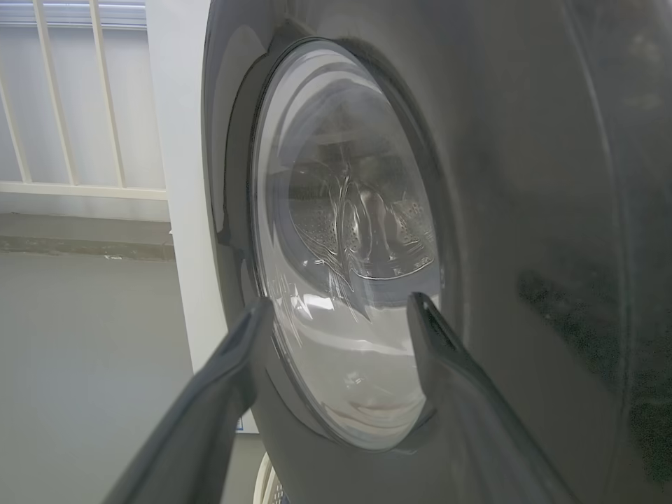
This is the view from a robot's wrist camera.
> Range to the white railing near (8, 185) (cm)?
117.2
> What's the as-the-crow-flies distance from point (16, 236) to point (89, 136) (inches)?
16.8
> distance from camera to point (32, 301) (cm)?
94.4
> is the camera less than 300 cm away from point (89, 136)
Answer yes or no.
yes
